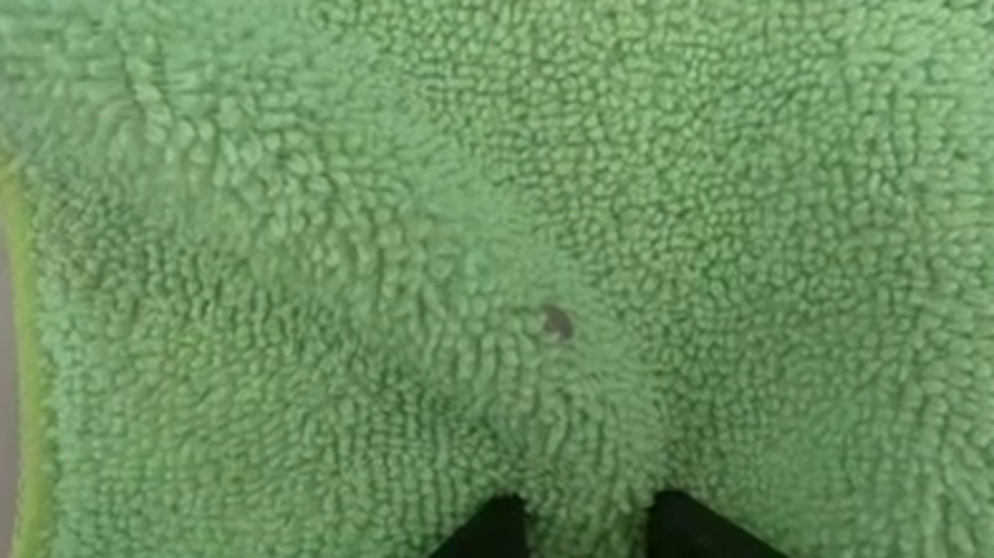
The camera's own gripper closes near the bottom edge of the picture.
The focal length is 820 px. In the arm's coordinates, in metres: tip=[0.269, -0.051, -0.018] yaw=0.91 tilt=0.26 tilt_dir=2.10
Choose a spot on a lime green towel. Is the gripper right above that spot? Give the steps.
Lime green towel: at (576, 443)
Going straight down, the gripper lands at: (577, 532)
Gap right in the image: about -0.002 m
Gap up in the image: about 0.014 m
Image right, in the arm's axes = (cos(yaw), sin(yaw)) = (cos(0.91), sin(0.91)) = (0.614, 0.790)
Image up, in the arm's axes = (-sin(yaw), cos(yaw)) = (-0.790, 0.614)
Move = gap right * image right + gap up * image up = -0.002 * (0.614, 0.790) + 0.014 * (-0.790, 0.614) = (-0.012, 0.007) m
Target = tip + move = (0.269, -0.051) + (-0.012, 0.007) = (0.257, -0.044) m
Distance to move = sqrt((-0.012)^2 + 0.007^2) = 0.014 m
Lined up (within 0.02 m)? 0.014 < 0.02, so yes
